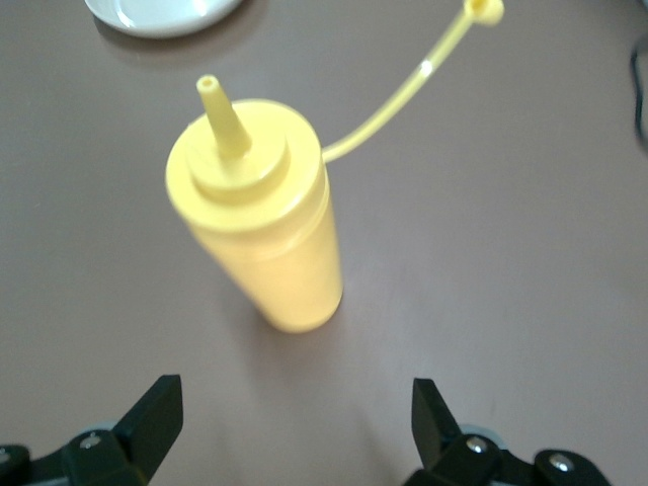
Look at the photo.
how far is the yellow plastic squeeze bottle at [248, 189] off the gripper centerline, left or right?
16 millimeters left

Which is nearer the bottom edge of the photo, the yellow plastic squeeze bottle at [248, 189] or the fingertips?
the fingertips

